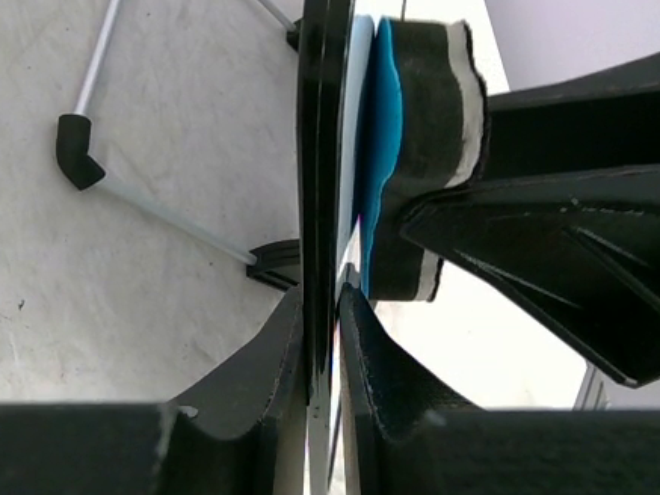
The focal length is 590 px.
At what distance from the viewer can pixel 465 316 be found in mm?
473

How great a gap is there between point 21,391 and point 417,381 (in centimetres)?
13.6

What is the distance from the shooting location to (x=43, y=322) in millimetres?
183

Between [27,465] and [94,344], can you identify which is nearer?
[27,465]

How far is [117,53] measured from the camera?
0.23 meters

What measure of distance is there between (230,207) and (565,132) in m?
0.16

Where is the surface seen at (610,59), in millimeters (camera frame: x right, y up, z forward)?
(367, 245, 760)

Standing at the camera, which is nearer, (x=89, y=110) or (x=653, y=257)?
(x=653, y=257)

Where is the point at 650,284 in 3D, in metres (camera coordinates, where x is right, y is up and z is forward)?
(0.075, -0.009, 0.137)

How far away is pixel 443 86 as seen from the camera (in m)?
0.11

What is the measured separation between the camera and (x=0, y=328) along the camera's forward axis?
0.17 m

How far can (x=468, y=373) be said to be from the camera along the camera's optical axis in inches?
17.86

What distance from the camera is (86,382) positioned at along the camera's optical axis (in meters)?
0.19

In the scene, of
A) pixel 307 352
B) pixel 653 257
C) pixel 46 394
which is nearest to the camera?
pixel 307 352

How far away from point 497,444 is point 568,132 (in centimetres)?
13.2

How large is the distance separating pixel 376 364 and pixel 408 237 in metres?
0.05

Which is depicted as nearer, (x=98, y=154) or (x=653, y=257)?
(x=653, y=257)

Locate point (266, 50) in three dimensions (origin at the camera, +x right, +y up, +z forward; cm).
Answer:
(-3.4, 10.7, 31.9)

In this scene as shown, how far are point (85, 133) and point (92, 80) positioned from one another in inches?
0.98

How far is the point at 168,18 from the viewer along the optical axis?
260 millimetres

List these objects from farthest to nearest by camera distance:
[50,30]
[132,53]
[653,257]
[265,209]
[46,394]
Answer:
[265,209] > [132,53] > [50,30] > [46,394] > [653,257]

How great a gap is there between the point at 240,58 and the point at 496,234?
206mm

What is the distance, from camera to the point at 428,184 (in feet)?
0.40
